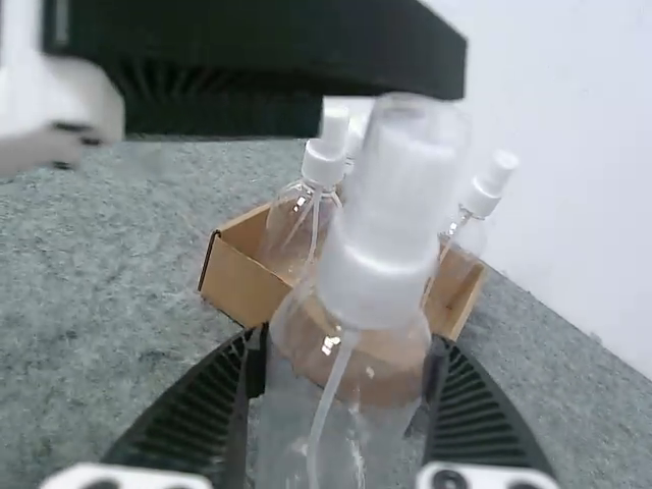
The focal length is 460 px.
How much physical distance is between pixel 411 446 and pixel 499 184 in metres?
0.157

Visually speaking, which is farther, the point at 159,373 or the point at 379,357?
the point at 159,373

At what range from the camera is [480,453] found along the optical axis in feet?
0.286

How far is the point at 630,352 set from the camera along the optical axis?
0.407m

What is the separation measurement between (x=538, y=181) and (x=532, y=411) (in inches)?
8.27

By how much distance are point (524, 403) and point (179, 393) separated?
0.284m

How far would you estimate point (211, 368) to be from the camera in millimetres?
105

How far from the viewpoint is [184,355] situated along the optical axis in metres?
0.249

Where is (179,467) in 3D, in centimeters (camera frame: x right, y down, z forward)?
(-2.7, 3.8, 7.8)

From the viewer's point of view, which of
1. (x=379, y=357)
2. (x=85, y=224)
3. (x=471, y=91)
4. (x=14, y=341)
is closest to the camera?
(x=379, y=357)

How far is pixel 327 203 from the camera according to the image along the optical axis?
0.810ft

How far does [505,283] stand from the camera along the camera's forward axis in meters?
0.448

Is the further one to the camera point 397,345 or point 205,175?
point 205,175

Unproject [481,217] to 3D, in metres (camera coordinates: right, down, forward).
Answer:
(0.090, -0.017, 0.285)

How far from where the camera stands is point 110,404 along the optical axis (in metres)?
0.212

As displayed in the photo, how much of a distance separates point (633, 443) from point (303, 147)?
0.418 m

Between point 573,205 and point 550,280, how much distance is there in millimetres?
74

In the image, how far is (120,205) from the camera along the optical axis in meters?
0.330

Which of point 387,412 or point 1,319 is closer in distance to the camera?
point 387,412

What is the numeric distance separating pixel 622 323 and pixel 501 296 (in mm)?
104

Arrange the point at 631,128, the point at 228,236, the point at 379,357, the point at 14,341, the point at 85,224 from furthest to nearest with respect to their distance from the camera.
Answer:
the point at 631,128 > the point at 85,224 > the point at 228,236 > the point at 14,341 > the point at 379,357

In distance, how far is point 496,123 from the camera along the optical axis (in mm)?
434

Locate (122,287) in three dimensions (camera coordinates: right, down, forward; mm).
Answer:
(-125, 25, 269)
